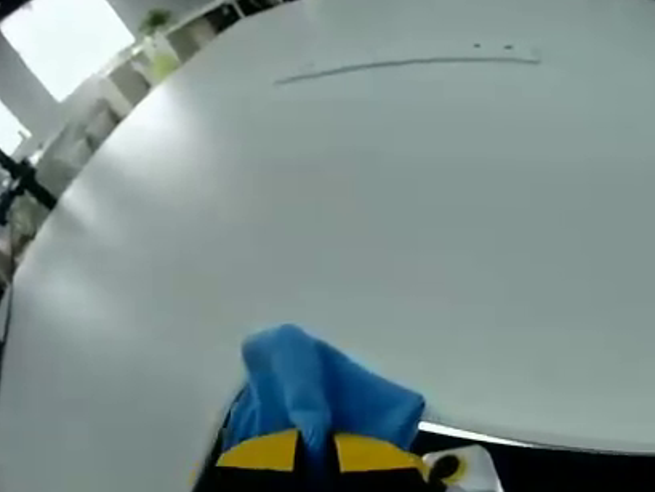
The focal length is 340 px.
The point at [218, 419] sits 0.147 m from the camera.
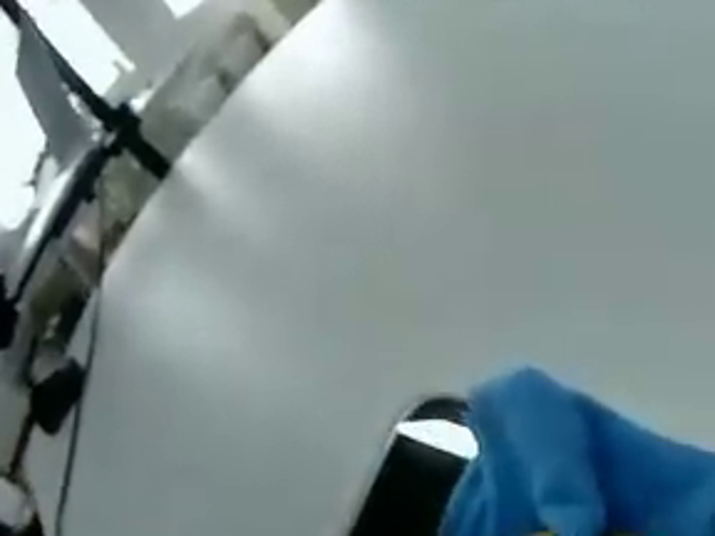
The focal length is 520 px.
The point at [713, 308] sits 0.130 m from the camera.
